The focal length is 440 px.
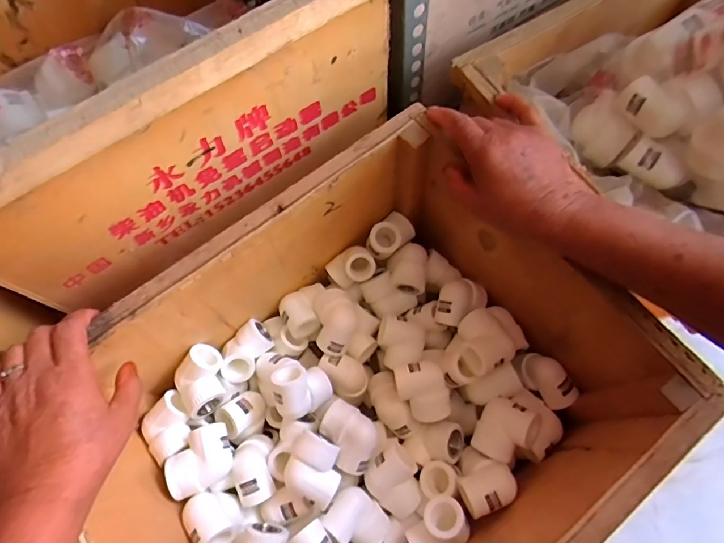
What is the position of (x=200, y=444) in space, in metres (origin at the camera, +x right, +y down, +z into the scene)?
(-0.155, 0.165, 0.424)

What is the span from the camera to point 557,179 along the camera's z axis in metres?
0.340

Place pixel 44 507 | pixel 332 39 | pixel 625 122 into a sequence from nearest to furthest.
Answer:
1. pixel 44 507
2. pixel 332 39
3. pixel 625 122

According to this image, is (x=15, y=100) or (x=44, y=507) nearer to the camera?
(x=44, y=507)

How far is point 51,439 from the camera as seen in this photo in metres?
0.285

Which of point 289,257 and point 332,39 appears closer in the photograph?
point 332,39

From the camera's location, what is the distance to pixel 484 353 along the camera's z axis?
43.0cm

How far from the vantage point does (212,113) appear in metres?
0.338

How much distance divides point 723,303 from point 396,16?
331mm

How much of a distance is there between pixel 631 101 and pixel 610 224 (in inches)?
7.05

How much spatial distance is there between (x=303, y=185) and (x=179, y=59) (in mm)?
139

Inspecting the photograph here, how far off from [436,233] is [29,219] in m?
0.396

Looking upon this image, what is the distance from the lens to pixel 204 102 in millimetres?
321

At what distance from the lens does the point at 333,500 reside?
0.427 m

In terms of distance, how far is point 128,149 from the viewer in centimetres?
31.1

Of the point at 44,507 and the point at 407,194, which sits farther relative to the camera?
the point at 407,194

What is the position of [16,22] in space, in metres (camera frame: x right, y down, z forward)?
(-0.364, -0.262, 0.454)

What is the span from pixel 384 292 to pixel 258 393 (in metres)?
0.183

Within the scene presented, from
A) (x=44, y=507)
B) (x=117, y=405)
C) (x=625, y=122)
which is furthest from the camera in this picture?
(x=625, y=122)

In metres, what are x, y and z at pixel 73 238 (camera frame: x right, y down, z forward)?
(-0.232, -0.027, 0.351)

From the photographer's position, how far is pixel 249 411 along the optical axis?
1.542 ft

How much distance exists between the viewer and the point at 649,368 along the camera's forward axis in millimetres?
341

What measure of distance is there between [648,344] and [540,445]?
0.160 meters
